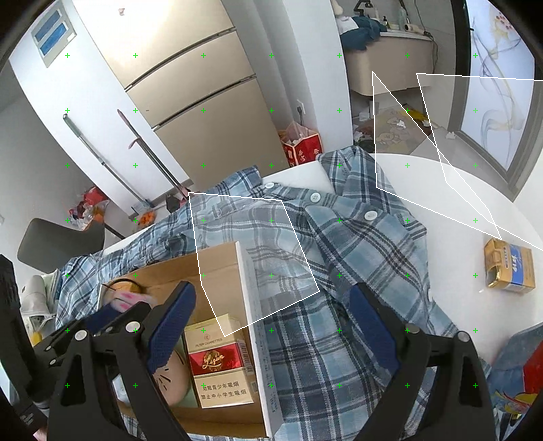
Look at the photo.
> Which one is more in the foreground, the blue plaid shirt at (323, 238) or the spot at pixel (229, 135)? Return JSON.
{"answer": "blue plaid shirt at (323, 238)"}
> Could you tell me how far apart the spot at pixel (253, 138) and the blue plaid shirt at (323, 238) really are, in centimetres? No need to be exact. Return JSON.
{"answer_cm": 92}
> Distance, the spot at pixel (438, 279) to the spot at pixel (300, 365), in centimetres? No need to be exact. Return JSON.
{"answer_cm": 16}
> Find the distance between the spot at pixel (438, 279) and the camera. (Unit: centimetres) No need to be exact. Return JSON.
{"answer_cm": 15}
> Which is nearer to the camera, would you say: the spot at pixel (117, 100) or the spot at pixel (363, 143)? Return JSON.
{"answer": "spot at pixel (117, 100)"}
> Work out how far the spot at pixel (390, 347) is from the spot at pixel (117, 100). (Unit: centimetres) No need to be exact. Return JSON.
{"answer_cm": 160}
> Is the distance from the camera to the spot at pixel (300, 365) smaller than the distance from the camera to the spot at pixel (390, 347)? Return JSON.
{"answer": false}
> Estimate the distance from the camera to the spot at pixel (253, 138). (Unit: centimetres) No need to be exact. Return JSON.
{"answer_cm": 96}
